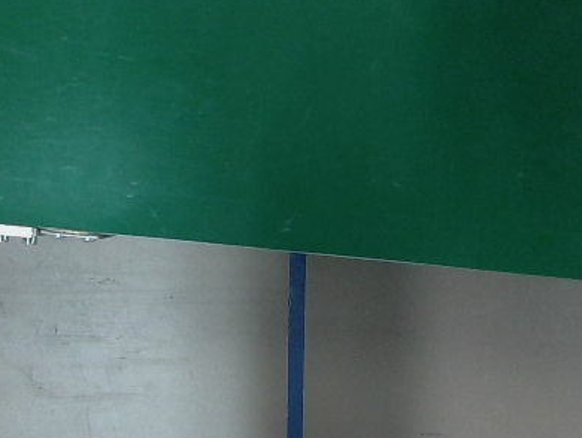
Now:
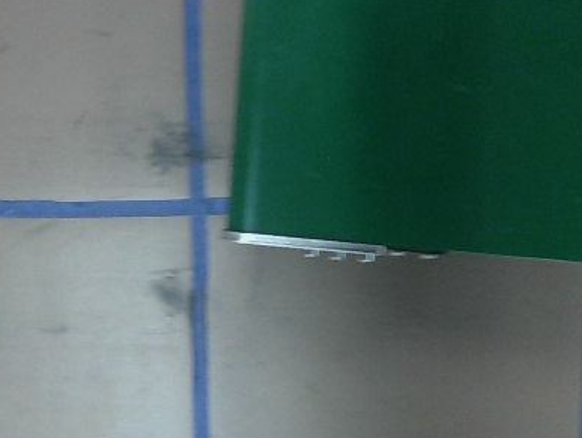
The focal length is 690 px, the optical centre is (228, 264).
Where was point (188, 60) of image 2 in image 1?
out of view
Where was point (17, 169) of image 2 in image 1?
out of view
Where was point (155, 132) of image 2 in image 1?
out of view
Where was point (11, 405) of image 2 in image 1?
out of view
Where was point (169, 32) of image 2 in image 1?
out of view
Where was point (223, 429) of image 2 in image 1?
out of view
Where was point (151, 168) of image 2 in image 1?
out of view
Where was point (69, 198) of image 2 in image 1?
out of view
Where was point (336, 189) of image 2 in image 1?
out of view
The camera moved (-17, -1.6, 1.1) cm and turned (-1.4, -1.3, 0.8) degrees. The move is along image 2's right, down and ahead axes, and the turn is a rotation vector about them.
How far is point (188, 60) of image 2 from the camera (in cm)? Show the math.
Same point in image 1: out of view, so can't triangulate
Depth: about 41.0 cm
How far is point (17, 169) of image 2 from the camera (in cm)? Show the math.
Same point in image 1: out of view, so can't triangulate
Depth: about 42.0 cm
